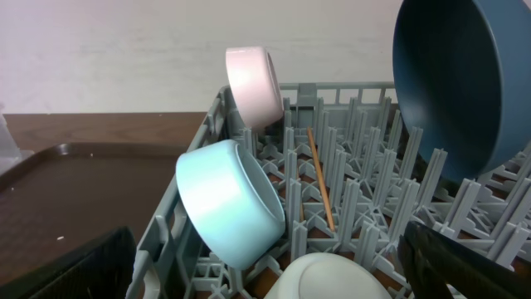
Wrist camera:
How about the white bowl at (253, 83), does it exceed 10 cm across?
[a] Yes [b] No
[b]
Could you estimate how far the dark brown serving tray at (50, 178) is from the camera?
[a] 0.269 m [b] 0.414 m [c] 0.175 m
[b]
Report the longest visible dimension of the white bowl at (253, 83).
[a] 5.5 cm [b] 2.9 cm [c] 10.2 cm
[c]
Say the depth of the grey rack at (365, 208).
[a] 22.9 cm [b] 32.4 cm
[b]
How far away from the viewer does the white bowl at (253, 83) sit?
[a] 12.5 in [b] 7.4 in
[a]
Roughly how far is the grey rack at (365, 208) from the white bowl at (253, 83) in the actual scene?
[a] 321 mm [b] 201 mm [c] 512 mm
[b]
